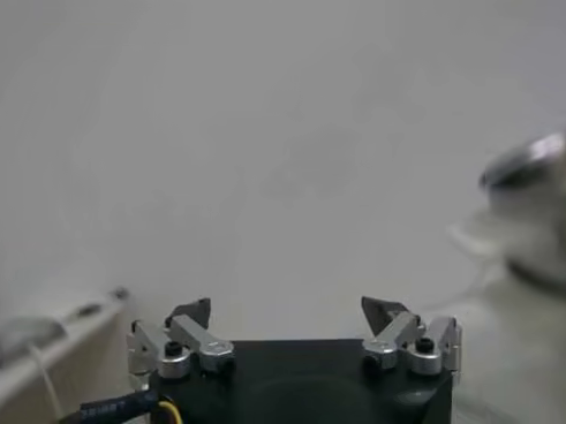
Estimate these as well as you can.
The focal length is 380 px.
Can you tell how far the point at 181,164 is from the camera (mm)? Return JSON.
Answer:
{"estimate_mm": 628}
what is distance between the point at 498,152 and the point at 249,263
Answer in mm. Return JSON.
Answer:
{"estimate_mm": 428}
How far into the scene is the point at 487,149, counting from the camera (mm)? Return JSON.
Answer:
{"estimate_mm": 599}
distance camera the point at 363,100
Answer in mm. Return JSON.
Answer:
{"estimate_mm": 602}
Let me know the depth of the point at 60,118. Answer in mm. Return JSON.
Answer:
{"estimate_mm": 629}
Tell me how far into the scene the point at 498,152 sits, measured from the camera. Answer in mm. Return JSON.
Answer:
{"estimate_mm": 599}
